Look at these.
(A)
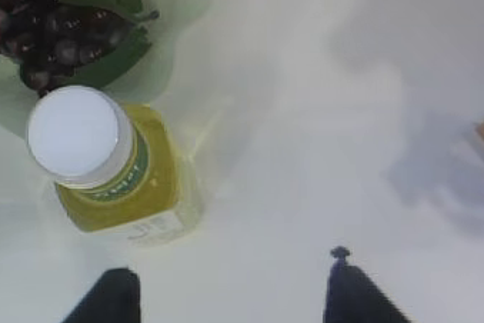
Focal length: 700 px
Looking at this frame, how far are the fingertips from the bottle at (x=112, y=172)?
177 mm
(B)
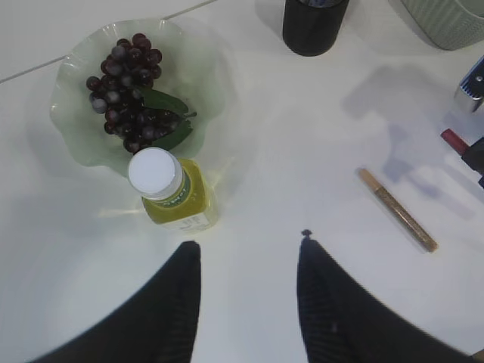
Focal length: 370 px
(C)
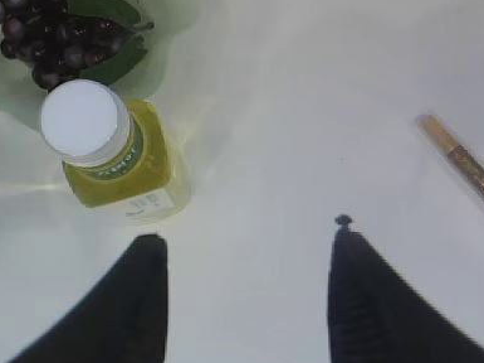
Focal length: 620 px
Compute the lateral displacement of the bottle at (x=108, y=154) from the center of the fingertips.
left 66 mm
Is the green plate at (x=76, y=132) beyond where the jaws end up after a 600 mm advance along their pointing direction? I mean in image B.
no
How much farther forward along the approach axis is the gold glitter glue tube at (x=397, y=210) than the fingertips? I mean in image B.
320 mm
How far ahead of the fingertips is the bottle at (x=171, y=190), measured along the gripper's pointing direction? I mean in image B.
172 mm
